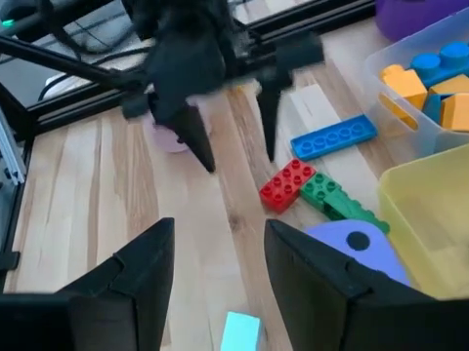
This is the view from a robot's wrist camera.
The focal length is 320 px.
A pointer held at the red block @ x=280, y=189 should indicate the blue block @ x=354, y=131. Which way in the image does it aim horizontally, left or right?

right

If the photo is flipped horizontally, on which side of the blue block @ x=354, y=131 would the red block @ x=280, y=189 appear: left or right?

right

